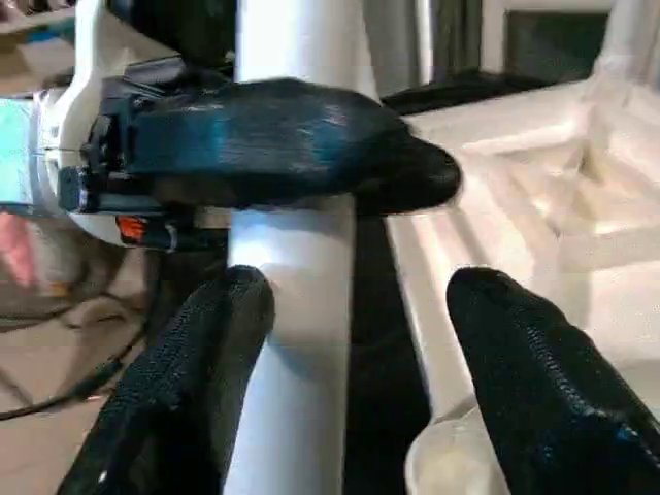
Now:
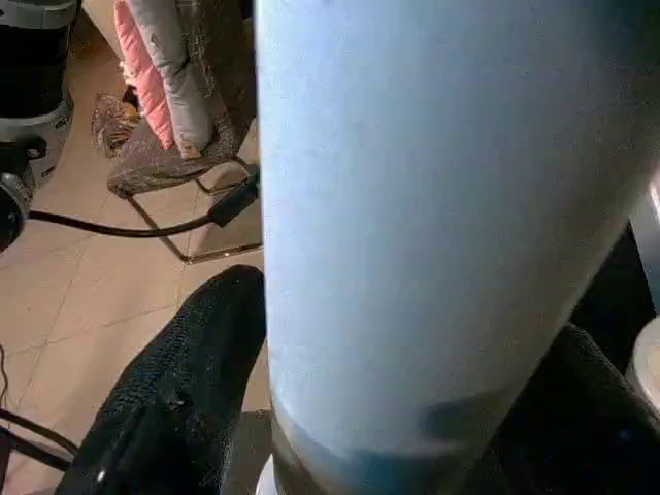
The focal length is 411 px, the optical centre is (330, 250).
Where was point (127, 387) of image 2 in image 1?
on the gripper
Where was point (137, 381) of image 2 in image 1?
on the gripper
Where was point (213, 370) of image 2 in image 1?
on the gripper
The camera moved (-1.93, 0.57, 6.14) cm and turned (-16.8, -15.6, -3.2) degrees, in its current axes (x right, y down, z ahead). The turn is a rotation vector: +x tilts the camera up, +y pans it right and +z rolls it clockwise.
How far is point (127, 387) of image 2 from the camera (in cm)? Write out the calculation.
Match in image 1: it moves with the camera, so can't triangulate
Estimated depth: about 6.7 cm
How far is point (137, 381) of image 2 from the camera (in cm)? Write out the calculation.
Match in image 1: it moves with the camera, so can't triangulate
Estimated depth: about 6.7 cm
